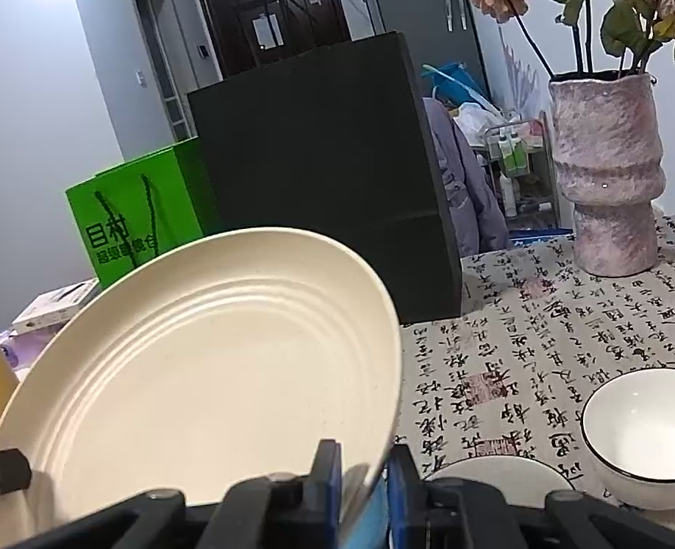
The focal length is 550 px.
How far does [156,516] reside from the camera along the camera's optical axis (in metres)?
0.077

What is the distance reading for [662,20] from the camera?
48.4cm

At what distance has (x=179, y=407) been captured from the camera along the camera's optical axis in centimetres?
20.8

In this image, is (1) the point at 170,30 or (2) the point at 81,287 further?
(1) the point at 170,30

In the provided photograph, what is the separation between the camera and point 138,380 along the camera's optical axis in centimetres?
22.6

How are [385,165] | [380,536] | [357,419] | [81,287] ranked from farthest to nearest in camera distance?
[81,287]
[385,165]
[380,536]
[357,419]

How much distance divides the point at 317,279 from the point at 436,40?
3.187 m

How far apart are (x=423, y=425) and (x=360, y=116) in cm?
32.8

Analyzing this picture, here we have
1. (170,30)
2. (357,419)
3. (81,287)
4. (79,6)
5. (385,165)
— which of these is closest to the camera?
(357,419)

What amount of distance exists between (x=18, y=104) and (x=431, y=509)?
3465mm

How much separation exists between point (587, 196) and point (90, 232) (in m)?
0.633

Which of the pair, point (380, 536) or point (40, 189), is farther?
point (40, 189)

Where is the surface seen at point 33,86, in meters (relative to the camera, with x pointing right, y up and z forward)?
(-1.787, 1.139, 2.732)

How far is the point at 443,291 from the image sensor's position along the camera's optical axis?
2.083 feet

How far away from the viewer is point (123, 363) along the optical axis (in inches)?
9.27

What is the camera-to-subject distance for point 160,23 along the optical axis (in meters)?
3.953

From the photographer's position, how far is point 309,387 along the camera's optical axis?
0.611 ft

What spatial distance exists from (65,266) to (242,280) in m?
3.329

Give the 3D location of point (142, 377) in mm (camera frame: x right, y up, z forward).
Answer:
(-86, -44, 226)

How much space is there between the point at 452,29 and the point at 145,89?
2.004m

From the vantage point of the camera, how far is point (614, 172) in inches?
22.23

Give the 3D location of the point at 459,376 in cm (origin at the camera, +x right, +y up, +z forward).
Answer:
(12.2, -10.2, 53.4)

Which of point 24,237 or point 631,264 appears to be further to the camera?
point 24,237
